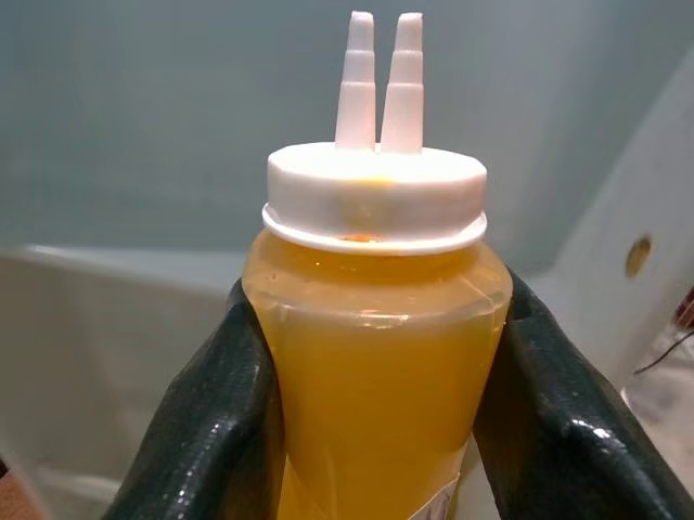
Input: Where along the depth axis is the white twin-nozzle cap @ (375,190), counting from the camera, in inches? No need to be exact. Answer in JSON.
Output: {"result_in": 2}
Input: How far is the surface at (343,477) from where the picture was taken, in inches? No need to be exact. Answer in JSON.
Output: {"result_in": 3}
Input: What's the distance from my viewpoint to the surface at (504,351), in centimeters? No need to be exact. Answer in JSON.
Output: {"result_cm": 7}
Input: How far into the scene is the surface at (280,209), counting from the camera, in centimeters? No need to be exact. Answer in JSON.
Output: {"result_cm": 6}
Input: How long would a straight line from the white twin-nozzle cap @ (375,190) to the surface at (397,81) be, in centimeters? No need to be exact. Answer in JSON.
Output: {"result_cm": 2}
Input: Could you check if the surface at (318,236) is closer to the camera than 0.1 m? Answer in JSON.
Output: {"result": true}
